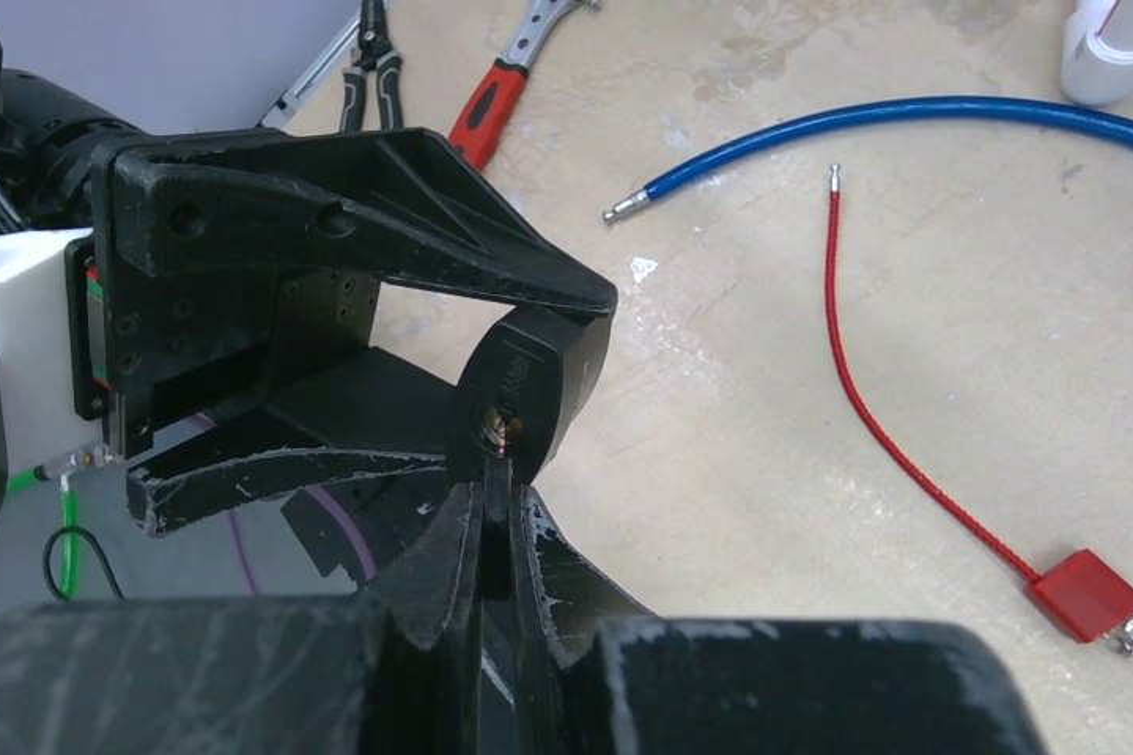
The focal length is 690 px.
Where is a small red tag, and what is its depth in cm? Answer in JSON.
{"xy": [1080, 593], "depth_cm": 31.5}
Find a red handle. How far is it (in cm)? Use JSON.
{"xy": [491, 103], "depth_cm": 49.9}
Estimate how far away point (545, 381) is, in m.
0.170
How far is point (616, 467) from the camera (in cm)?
43.0
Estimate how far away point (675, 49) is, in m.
0.466
